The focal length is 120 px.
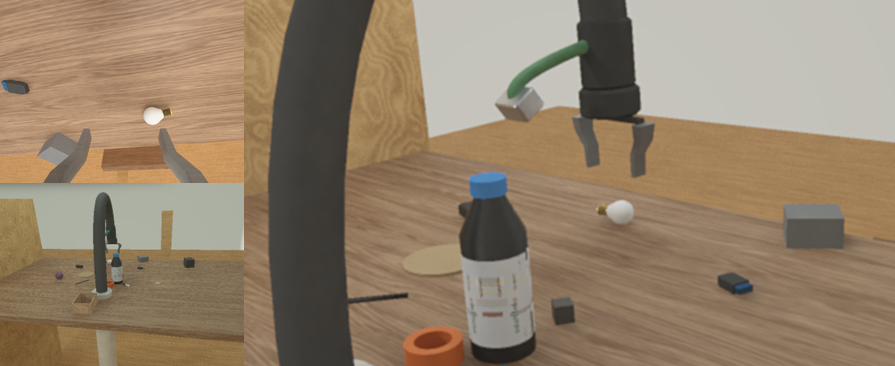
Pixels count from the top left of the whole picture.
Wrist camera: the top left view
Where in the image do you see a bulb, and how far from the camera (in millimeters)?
(155,114), 198 millimeters

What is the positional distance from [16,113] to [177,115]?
31.0cm

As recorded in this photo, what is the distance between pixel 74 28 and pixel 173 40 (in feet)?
0.41

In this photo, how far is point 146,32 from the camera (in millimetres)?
153

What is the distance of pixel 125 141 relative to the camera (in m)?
0.28

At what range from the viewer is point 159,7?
0.14m

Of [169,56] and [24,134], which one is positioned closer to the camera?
[169,56]

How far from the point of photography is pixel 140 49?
0.16 m

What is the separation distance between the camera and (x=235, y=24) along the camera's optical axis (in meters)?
0.14

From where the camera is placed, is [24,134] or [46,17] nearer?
[46,17]

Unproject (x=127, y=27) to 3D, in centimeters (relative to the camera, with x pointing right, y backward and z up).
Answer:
(0.6, -15.0, 7.8)

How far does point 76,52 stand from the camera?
0.17m

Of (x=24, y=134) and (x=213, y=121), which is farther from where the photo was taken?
(x=24, y=134)

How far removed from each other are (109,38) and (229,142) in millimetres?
2372

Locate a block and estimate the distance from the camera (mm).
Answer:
[57, 148], 250 mm

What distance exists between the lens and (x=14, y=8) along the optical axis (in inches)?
5.66

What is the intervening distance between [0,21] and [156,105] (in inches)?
9.71

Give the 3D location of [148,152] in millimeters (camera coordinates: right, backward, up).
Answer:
(306, -1435, -708)

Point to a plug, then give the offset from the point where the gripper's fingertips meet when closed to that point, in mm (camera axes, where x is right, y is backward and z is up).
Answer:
(15,87), offset (-168, -64, 51)

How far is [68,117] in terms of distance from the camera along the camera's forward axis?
244 mm
